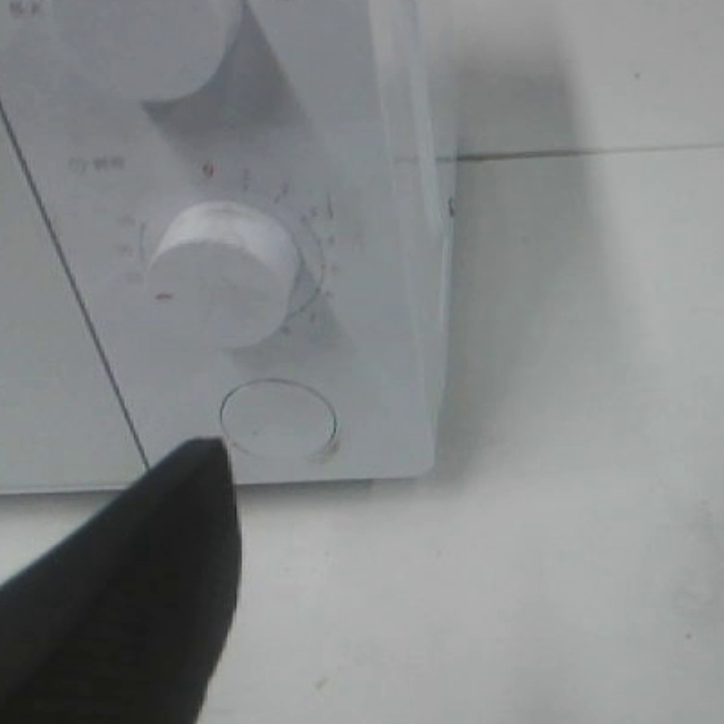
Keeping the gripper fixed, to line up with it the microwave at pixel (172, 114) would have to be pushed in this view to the right.
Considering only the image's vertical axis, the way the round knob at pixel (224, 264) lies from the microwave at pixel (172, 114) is down.
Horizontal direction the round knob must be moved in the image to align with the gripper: right.
